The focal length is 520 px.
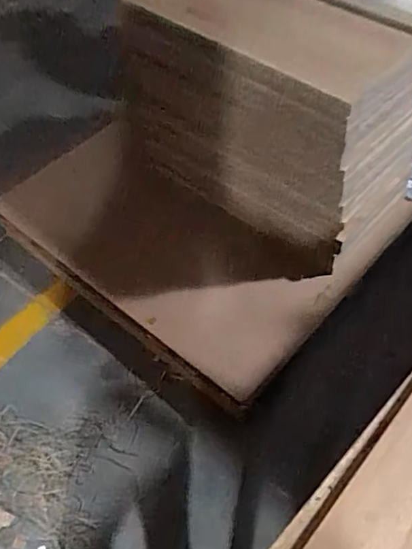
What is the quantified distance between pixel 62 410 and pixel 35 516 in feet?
0.923

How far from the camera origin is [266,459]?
1320 millimetres

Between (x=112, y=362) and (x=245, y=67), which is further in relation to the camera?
(x=112, y=362)

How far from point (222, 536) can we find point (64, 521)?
39.3cm

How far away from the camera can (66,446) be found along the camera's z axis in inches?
54.41

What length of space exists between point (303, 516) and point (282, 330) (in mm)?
1360

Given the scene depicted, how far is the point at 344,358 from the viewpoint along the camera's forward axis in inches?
52.21

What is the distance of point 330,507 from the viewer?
18.90 inches

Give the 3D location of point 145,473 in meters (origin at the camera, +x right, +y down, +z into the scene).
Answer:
(-0.157, 0.522, 1.344)

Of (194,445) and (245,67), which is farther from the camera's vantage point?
(194,445)

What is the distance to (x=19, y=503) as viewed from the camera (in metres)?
1.306

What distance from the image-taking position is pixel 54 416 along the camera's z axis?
144.9 centimetres

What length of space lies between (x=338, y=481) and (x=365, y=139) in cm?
86.8

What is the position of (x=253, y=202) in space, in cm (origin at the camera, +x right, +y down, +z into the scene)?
(15.2, -22.7, 162.9)

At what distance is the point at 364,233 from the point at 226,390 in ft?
2.028

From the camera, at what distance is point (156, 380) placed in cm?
147.5

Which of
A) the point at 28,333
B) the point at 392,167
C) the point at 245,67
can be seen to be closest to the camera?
the point at 245,67

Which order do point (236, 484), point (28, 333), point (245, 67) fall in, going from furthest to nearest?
point (28, 333) > point (236, 484) > point (245, 67)

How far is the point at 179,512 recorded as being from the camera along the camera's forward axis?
4.250 feet

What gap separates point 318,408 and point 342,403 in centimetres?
6.4

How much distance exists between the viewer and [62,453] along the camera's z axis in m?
1.362

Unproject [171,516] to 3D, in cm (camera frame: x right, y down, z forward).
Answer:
(-8.6, 61.1, 129.1)

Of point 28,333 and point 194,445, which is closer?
point 194,445
